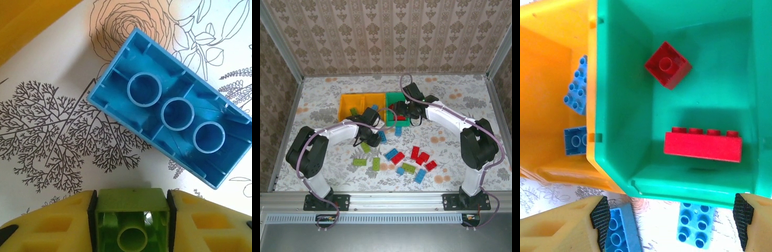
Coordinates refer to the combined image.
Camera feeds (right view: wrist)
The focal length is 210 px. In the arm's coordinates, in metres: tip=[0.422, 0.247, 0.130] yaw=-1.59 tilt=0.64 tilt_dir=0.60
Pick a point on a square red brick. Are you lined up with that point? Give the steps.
Square red brick: at (668, 64)
Going straight down, the gripper lands at: (710, 175)
Gap right in the image ~ -0.038 m
Gap up in the image ~ 0.101 m
Image right, in the arm's axes = (cos(yaw), sin(yaw)) = (cos(-1.59), sin(-1.59)) = (-0.019, -1.000)
Image up, in the arm's axes = (-sin(yaw), cos(yaw)) = (1.000, -0.019)
Move = gap right * image right + gap up * image up = -0.038 * (-0.019, -1.000) + 0.101 * (1.000, -0.019) = (0.102, 0.036) m
New position = tip + move = (0.422, 0.247) + (0.102, 0.036) = (0.524, 0.283) m
Length of the move = sqrt(0.102**2 + 0.036**2) = 0.108 m
Lined up (within 0.02 m)? 0.108 >= 0.02, so no
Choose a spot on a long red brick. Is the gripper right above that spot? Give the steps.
Long red brick: at (703, 145)
Going straight down, the gripper lands at: (710, 175)
Gap right in the image ~ -0.004 m
Gap up in the image ~ 0.025 m
Image right, in the arm's axes = (cos(yaw), sin(yaw)) = (cos(-1.59), sin(-1.59)) = (-0.019, -1.000)
Image up, in the arm's axes = (-sin(yaw), cos(yaw)) = (1.000, -0.019)
Move = gap right * image right + gap up * image up = -0.004 * (-0.019, -1.000) + 0.025 * (1.000, -0.019) = (0.025, 0.004) m
New position = tip + move = (0.422, 0.247) + (0.025, 0.004) = (0.447, 0.251) m
Length of the move = sqrt(0.025**2 + 0.004**2) = 0.025 m
Lined up (within 0.02 m)? 0.025 >= 0.02, so no
